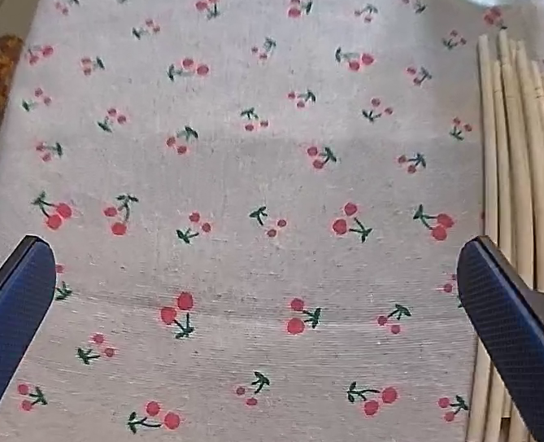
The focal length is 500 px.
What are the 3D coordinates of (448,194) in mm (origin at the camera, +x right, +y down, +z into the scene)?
(77, -9, 211)

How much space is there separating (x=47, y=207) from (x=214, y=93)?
9.1cm

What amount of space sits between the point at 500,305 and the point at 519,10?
22.5 cm

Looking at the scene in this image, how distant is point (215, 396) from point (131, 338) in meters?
0.038

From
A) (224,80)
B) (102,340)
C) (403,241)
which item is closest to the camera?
(102,340)

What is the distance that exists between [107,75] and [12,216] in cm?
8.1

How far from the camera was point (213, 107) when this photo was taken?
21.9 cm

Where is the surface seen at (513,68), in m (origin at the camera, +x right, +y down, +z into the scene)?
(0.128, -0.073, 0.232)

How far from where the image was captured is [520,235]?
7.99 inches

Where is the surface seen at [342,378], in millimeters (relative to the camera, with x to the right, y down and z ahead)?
(27, 61, 184)

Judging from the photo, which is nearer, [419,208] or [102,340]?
[102,340]

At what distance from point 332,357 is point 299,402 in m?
0.021

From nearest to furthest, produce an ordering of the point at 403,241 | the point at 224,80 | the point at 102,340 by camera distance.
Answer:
the point at 102,340
the point at 403,241
the point at 224,80

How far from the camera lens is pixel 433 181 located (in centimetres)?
21.3

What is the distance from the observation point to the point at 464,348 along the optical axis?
189 mm

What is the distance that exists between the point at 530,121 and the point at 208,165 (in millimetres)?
156

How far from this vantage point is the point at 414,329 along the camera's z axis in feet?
0.628

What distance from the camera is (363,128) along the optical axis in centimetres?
22.0

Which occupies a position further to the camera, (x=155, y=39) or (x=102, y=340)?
(x=155, y=39)

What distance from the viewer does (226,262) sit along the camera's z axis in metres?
0.197

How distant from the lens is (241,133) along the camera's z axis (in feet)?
0.706

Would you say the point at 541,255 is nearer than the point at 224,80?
Yes

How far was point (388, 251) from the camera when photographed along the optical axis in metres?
0.202
